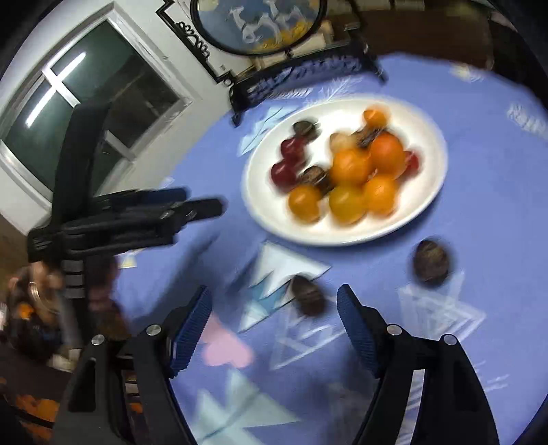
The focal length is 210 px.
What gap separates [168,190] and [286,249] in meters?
0.15

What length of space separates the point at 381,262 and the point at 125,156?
56.17 inches

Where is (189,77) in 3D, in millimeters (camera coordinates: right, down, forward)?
(-549, -1000, 1000)

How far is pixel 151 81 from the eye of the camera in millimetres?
928

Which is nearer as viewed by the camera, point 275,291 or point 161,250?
point 275,291

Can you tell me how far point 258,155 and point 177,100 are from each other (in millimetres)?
1298

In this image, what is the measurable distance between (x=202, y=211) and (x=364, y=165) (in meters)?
0.15

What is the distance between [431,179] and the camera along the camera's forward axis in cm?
16.0

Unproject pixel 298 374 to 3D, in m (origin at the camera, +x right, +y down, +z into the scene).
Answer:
(0.020, 0.125, 0.155)

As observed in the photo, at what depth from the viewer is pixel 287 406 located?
0.461 feet

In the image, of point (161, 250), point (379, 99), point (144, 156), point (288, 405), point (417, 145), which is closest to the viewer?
point (288, 405)

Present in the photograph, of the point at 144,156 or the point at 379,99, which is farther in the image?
the point at 144,156

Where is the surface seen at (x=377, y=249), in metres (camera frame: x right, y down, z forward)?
(0.097, 0.015, 0.182)

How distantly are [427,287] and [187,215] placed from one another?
0.20 m

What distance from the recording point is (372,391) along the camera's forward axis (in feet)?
0.39

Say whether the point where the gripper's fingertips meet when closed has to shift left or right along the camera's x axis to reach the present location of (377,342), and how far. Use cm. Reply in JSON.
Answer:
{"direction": "right", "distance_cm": 3.8}

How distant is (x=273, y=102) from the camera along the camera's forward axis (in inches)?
17.81

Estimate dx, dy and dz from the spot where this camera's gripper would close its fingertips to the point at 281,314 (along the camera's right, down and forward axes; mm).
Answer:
(5, 43, 66)

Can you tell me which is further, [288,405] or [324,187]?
[324,187]

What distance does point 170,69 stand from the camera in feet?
3.00

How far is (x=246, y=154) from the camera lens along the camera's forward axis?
37.6 cm

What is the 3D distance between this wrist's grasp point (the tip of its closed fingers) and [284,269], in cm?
9.2

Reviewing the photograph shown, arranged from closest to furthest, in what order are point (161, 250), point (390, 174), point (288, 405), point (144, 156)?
point (288, 405)
point (390, 174)
point (161, 250)
point (144, 156)

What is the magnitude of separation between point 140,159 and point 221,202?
4.135 feet

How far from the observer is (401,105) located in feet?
0.69

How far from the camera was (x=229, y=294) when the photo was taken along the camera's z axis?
23.5cm

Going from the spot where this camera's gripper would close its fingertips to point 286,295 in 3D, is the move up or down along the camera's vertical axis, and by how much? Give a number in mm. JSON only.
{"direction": "down", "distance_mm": 26}
